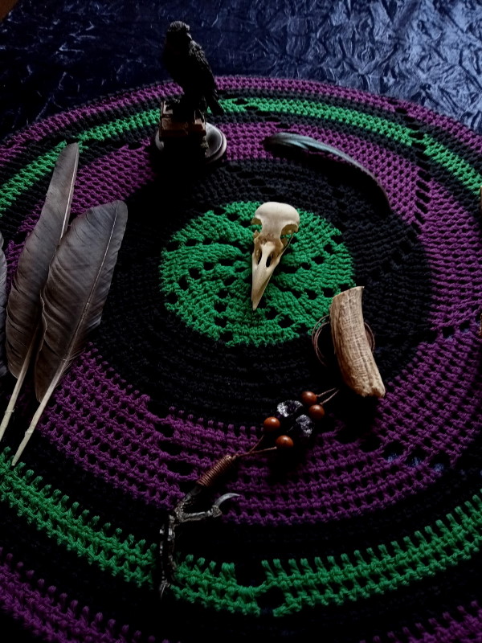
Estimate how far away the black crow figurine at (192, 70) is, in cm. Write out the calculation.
Edges: (170, 23), (204, 119)
Real span ≈ 8.1 cm
Apparent span = √((204 − 170)² + (119 − 23)²) = 102 px
Focal length ≈ 520 px
Distance from the camera = focal length × real span ÷ apparent span = 520 × 8.1 ÷ 102 = 41.3 cm
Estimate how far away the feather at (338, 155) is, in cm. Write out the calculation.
Edges: (266, 137), (387, 196)
Real span ≈ 11.5 cm
Apparent span = √((387 − 266)² + (196 − 137)²) = 135 px
Distance from the camera = focal length × real span ÷ apparent span = 520 × 11.5 ÷ 135 = 44.3 cm
